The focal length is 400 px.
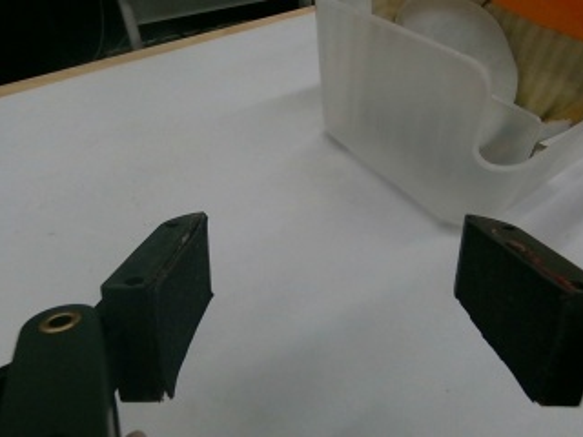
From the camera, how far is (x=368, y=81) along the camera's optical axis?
0.671ft

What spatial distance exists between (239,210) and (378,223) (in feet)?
0.258

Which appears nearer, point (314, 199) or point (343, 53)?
point (343, 53)

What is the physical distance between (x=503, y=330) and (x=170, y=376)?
7.0 centimetres

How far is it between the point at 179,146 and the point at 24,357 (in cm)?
22.6

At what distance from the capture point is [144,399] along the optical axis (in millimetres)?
73

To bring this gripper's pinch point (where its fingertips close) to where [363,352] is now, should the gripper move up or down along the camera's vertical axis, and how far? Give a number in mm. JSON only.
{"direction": "down", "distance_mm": 51}

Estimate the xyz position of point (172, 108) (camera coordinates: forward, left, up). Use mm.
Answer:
(300, 91, 84)

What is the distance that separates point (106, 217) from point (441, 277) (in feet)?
0.606

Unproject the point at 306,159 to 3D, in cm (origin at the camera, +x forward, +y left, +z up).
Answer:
(25.7, -1.0, 3.9)

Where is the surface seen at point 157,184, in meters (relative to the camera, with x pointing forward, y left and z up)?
(0.243, 0.082, 0.021)

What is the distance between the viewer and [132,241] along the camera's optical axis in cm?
21.3

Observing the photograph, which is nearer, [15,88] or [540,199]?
[540,199]

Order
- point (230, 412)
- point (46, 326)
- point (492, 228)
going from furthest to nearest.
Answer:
point (230, 412), point (492, 228), point (46, 326)

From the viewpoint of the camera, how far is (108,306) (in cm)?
6.8

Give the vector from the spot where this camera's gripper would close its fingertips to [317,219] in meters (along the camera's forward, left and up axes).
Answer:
(0.109, -0.004, 0.006)

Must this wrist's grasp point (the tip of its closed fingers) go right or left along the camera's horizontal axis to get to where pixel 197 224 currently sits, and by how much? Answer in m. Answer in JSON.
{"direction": "left", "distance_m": 0.034}

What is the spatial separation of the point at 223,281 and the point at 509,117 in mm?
156

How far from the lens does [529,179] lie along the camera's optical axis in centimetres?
19.8

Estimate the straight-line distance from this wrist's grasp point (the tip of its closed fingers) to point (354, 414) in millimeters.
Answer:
81

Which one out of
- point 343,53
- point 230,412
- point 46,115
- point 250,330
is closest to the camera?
point 230,412

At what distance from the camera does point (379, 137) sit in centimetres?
22.2

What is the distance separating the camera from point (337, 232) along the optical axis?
21.5 centimetres

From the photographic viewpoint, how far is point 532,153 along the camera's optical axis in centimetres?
18.5

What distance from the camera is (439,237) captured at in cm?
21.1

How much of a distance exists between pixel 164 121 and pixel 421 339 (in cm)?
22.7

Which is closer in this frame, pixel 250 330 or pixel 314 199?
pixel 250 330
